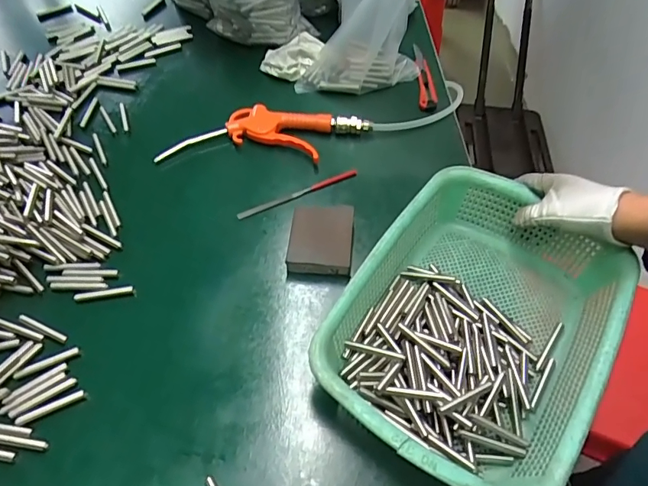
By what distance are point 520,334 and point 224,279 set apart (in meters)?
0.314

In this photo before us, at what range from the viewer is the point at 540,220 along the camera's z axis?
0.442 meters

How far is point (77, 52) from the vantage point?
70.4 centimetres

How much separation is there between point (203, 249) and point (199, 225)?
0.110 ft

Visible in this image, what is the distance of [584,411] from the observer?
0.354m

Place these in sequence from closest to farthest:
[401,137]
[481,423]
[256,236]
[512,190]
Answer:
[481,423] → [512,190] → [256,236] → [401,137]

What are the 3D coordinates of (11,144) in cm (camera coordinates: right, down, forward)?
(-40.3, -12.7, 58.9)

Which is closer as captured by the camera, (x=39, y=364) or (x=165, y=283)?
(x=39, y=364)

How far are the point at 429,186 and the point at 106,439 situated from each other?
1.282 ft

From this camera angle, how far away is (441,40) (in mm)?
2004

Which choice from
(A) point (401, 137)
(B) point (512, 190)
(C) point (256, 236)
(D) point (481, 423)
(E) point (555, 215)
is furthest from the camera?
(A) point (401, 137)

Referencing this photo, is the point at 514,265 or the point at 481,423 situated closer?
the point at 481,423

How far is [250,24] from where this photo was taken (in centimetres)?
67.2

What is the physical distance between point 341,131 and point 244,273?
245 millimetres

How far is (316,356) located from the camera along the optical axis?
1.225ft

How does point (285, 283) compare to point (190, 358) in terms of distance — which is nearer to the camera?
point (190, 358)

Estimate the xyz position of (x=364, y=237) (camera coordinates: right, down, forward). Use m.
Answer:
(0.047, -0.007, 0.535)

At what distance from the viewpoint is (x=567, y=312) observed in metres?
0.470

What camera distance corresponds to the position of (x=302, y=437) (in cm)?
40.9

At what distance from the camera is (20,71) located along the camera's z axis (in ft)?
2.218

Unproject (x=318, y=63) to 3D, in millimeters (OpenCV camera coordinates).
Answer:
(-9, -268, 685)

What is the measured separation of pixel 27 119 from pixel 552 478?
71.7 cm

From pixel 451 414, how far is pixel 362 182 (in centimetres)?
29.8
